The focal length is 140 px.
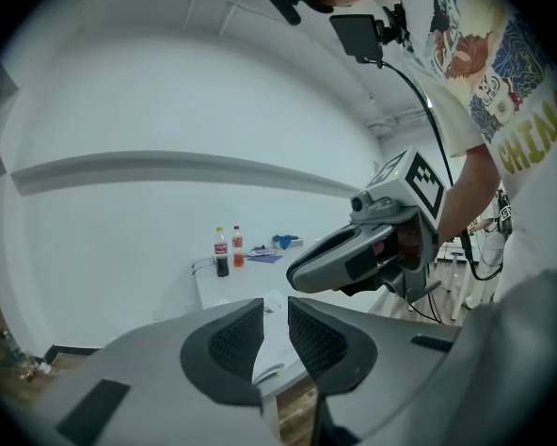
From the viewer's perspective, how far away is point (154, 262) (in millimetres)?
768

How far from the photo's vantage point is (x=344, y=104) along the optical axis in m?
1.982

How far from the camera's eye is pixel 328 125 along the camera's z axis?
1643mm

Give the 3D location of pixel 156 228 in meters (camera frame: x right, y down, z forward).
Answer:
(-0.825, 0.029, 0.785)

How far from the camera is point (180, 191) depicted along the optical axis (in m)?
0.878

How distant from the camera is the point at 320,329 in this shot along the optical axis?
6.7 centimetres

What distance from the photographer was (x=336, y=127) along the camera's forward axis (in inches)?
68.86

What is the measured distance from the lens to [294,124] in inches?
51.07

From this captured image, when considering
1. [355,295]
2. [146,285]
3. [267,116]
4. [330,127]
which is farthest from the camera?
[330,127]

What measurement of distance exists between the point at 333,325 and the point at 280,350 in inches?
10.38

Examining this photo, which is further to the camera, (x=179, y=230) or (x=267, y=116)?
(x=267, y=116)

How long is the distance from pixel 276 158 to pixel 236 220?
0.627m

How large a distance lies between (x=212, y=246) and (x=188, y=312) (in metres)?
0.570

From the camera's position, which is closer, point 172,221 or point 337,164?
point 172,221

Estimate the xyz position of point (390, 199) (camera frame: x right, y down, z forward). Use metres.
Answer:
(0.106, -0.023, 0.114)

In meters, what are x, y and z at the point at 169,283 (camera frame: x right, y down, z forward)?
(-0.778, 0.432, 0.817)

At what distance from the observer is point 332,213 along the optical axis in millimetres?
1858

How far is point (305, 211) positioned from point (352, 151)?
1.382m

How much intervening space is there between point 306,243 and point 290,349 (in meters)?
1.369

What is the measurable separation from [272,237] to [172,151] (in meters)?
1.042

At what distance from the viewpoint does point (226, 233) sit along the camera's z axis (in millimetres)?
1072

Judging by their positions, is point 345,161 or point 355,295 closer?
point 355,295

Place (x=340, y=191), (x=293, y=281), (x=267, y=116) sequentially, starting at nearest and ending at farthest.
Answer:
1. (x=293, y=281)
2. (x=267, y=116)
3. (x=340, y=191)
